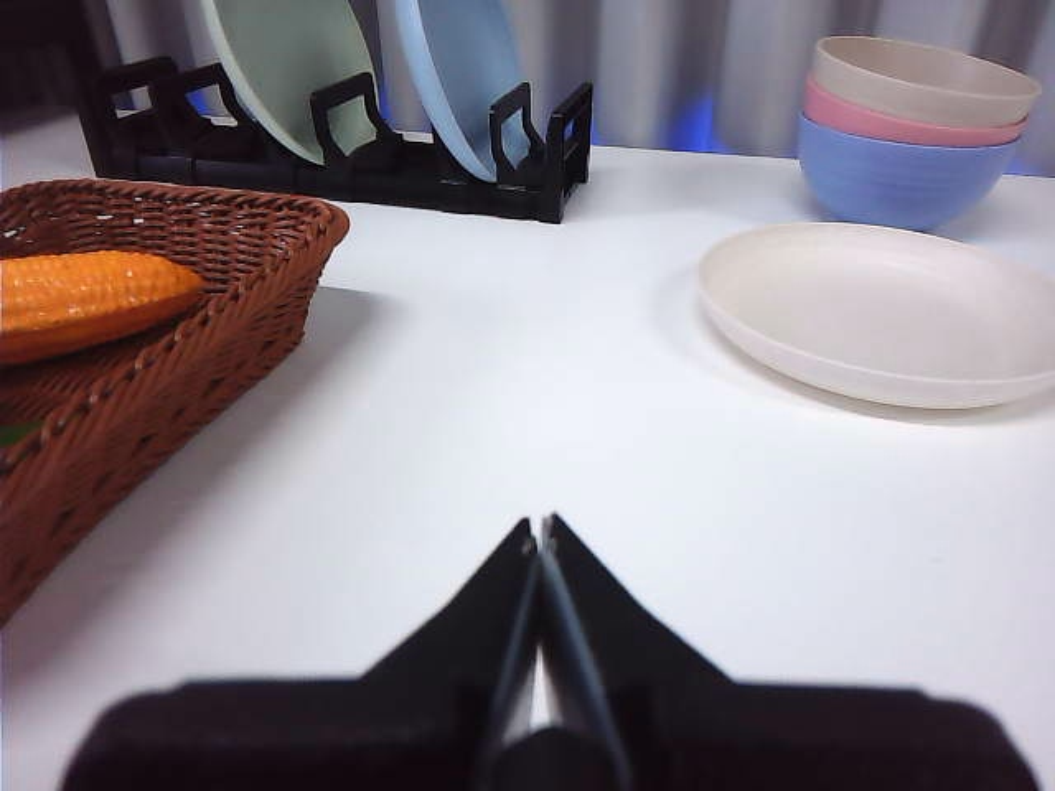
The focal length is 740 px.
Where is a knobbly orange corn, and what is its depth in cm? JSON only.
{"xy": [89, 299], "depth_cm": 34.0}
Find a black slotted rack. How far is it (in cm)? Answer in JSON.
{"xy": [356, 149], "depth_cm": 64.3}
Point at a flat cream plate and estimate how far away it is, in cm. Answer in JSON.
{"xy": [882, 315], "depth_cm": 43.8}
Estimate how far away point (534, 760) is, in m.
0.12
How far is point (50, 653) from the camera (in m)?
0.24
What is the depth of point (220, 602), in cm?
25.6
